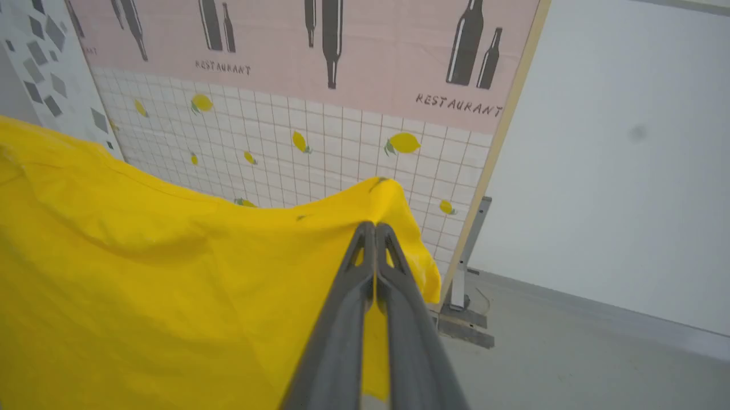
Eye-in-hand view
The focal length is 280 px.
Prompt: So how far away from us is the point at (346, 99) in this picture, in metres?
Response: 0.653 metres

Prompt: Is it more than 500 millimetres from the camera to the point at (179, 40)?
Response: yes

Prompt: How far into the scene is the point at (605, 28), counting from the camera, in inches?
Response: 22.4 inches

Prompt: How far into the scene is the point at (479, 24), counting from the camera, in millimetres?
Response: 499 millimetres

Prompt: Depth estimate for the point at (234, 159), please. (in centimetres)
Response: 87.2 centimetres

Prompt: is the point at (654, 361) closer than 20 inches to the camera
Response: no

